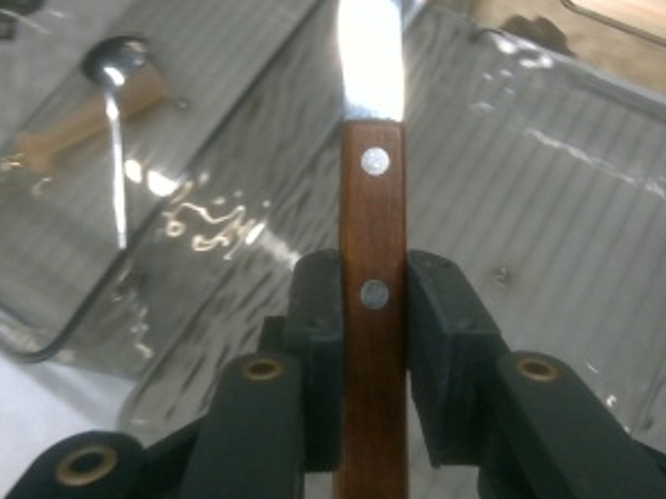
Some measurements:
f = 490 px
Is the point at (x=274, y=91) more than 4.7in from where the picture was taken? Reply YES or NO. YES
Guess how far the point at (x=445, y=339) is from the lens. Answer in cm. roughly 6.8cm
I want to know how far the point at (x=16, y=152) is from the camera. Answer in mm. roughly 245mm
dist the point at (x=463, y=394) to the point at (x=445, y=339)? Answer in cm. roughly 0.9cm
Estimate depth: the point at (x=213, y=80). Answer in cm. roughly 27.2cm
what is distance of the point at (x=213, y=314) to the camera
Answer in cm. roughly 22.4cm
